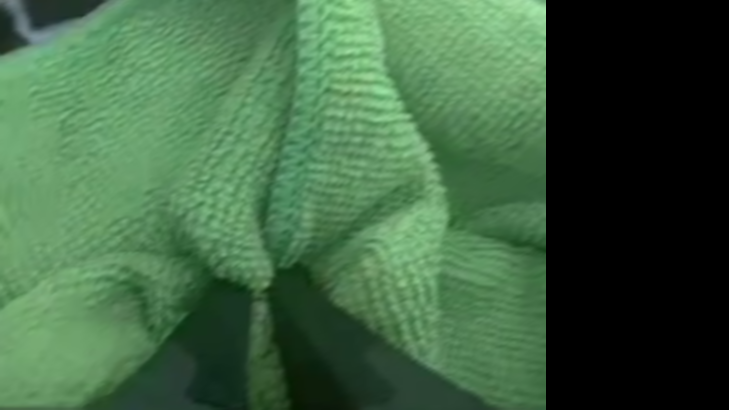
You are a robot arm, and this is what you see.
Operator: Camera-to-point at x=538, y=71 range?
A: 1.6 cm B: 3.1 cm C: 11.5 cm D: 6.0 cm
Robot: C
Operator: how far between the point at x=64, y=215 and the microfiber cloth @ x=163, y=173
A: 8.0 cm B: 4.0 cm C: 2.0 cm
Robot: C
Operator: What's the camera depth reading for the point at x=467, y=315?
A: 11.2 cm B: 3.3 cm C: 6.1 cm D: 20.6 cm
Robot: A
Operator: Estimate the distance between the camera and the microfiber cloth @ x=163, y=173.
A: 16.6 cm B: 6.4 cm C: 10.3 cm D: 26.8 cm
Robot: C
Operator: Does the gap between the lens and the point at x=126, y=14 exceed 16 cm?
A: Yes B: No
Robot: B
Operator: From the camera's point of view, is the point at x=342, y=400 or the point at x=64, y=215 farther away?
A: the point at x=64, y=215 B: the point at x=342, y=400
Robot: A
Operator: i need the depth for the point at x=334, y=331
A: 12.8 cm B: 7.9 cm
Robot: B
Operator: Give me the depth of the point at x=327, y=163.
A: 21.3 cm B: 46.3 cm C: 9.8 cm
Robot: C
